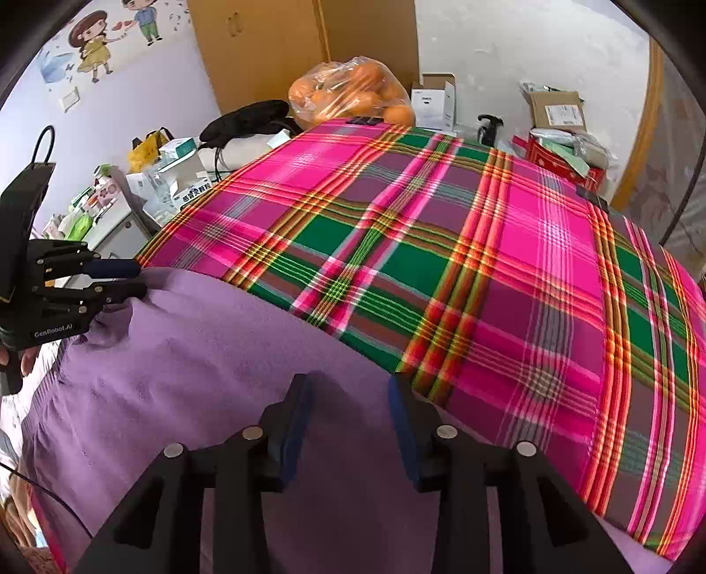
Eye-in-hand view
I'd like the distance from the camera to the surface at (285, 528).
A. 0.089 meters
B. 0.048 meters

A. 0.089 meters

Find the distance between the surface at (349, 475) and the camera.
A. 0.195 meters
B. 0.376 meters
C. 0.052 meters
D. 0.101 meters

D. 0.101 meters

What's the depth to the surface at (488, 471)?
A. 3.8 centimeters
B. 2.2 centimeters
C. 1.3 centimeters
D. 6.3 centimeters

D. 6.3 centimeters

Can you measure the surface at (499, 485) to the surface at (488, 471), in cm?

1.0 centimeters

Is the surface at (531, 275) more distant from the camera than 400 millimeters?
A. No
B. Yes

A. No

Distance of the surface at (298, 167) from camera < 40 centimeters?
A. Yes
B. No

A. Yes

